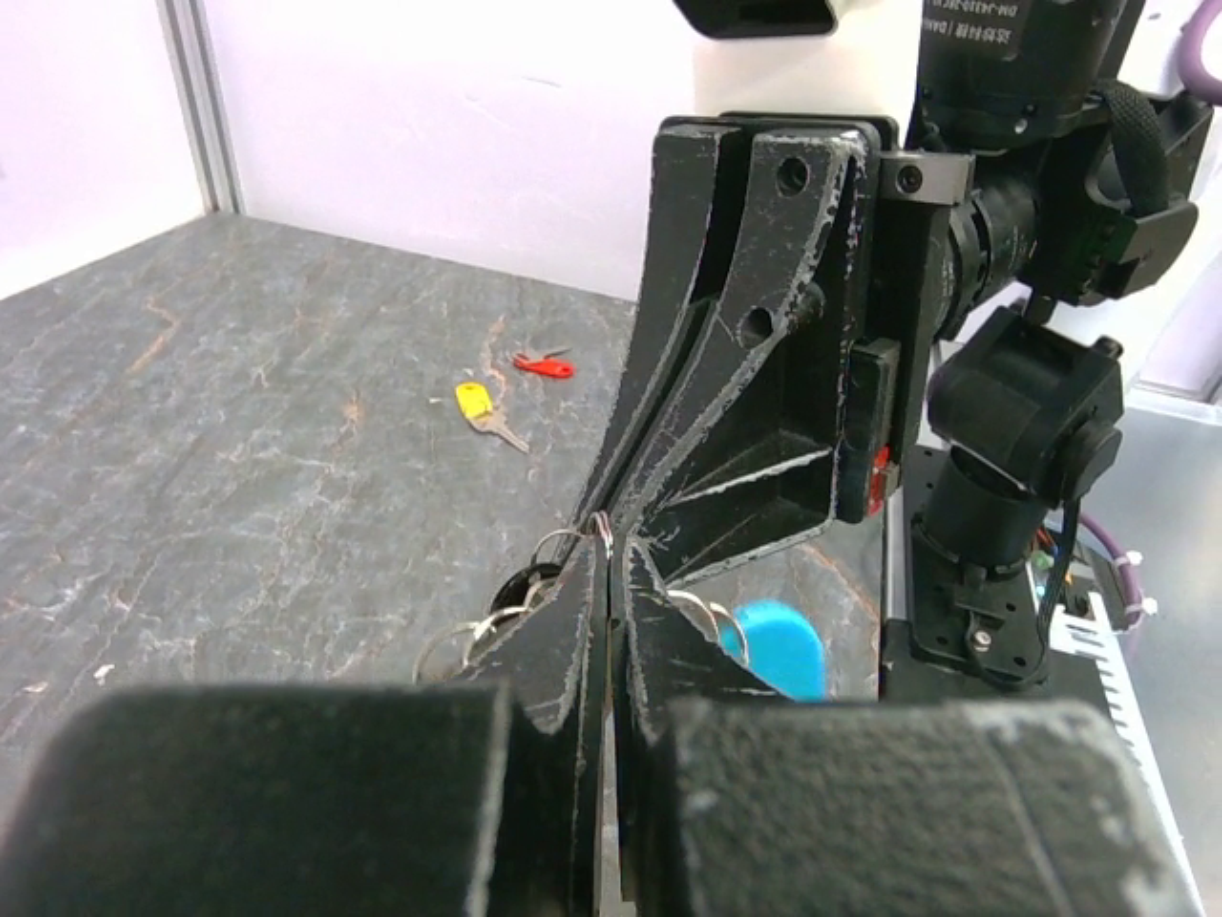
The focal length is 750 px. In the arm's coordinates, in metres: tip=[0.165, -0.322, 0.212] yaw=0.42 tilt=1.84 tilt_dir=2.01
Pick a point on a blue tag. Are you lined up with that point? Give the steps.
Blue tag: pixel (779, 646)
Where the gripper would land if lowered vertically: below the image
Offset right in the image ≈ 0.043 m
Offset up in the image ≈ 0.011 m
Image right, in the arm's axes = (cos(yaw), sin(yaw)) = (cos(0.42), sin(0.42)) = (0.913, 0.408)
Image up, in the arm's axes = (-sin(yaw), cos(yaw)) = (-0.408, 0.913)
Move = offset right · image right + offset up · image up = 0.043 · (0.913, 0.408) + 0.011 · (-0.408, 0.913) = (0.035, 0.028) m
New position = tip + move = (0.165, -0.322) + (0.035, 0.028) = (0.200, -0.294) m
Length of the move = √(0.035² + 0.028²) = 0.045 m
Lined up (within 0.02 m)? 0.045 ≥ 0.02, so no
